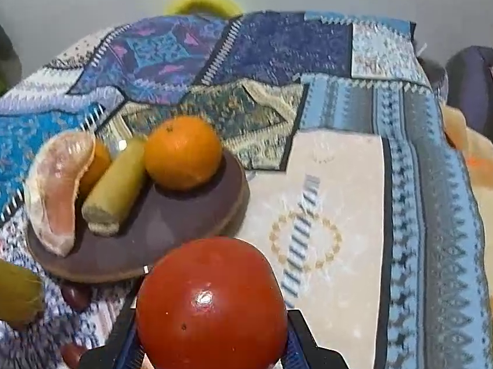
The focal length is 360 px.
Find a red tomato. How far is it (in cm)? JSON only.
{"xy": [211, 313], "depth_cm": 9.4}
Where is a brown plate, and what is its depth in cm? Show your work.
Pixel: (165, 221)
Opposite edges: (42, 265), (248, 188)
Size in the image = sqrt((248 - 42)^2 + (265 - 188)^2) = 220 px
Actual size: about 17.1 cm
Distance from the camera = focal length * actual size / size in the image = 360 * 17.1 / 220 = 28.0 cm
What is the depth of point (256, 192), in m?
0.301
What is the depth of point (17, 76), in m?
1.456
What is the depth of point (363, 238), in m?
0.251
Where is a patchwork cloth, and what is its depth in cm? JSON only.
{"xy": [363, 216], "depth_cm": 26.4}
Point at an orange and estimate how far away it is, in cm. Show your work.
Pixel: (185, 147)
Opposite edges: (144, 153), (222, 153)
Size in the image = 222 - 144 = 78 px
Actual size: about 6.5 cm
Distance from the camera = focal length * actual size / size in the image = 360 * 6.5 / 78 = 30.0 cm
